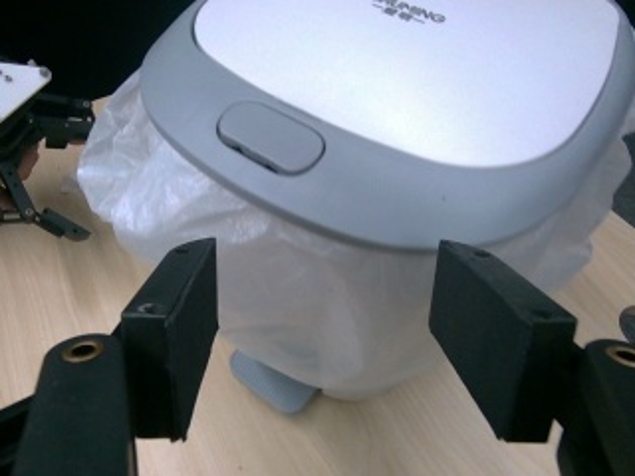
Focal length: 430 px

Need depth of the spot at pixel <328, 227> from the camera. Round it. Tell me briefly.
Looks like 14 centimetres.
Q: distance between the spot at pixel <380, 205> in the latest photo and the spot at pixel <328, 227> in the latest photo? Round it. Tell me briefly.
Straight line: 2 centimetres.
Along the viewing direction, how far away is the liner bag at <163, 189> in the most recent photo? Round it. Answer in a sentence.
The camera is 15 centimetres from the liner bag at <163, 189> in the most recent photo.
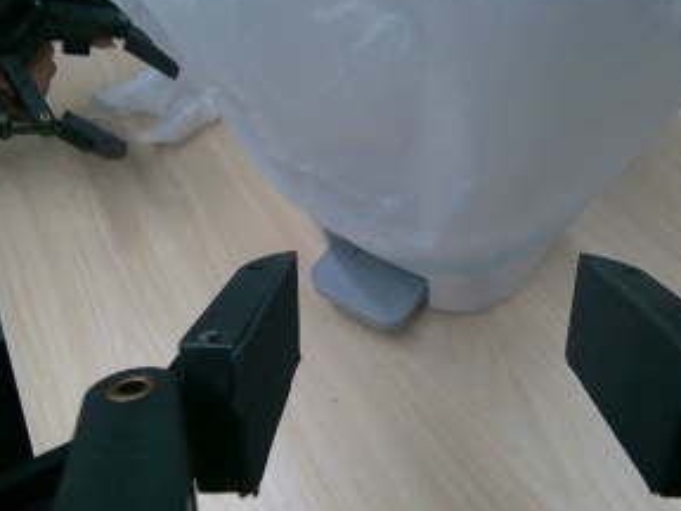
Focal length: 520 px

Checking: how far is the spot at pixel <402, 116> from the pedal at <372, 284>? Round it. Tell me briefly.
15 centimetres or so.
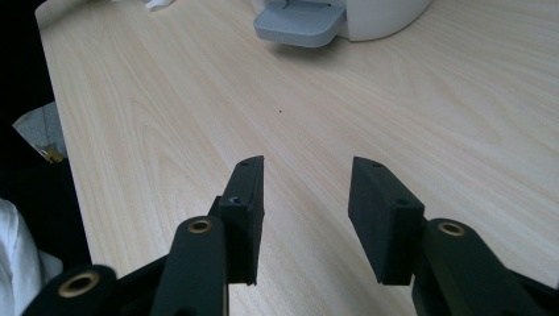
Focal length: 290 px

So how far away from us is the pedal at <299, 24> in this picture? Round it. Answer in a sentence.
Its depth is about 21 centimetres.
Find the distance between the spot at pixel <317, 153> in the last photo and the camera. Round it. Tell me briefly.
Depth: 18 centimetres.
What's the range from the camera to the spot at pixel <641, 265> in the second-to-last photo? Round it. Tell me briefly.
33 centimetres, roughly.
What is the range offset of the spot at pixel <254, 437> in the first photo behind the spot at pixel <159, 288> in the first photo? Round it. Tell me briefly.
Close to 25 centimetres.
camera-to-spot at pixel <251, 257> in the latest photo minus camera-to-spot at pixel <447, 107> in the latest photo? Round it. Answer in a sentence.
My estimate is -10 centimetres.
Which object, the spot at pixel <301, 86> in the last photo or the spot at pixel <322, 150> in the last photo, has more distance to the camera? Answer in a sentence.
The farther one is the spot at pixel <301, 86> in the last photo.
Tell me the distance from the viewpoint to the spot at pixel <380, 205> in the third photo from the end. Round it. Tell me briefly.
About 14 centimetres from the camera.
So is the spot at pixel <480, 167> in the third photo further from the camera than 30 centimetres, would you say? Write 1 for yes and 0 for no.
0
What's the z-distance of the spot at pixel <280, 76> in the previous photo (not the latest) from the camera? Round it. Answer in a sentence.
It's roughly 17 centimetres from the lens.
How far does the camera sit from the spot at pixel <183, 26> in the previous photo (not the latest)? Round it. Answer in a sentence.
It's 16 centimetres away.
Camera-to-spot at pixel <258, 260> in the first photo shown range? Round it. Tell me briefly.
Looks like 16 centimetres.
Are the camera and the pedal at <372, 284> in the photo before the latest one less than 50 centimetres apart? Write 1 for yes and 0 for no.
1
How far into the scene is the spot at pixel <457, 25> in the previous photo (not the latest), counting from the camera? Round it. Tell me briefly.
Looks like 14 centimetres.
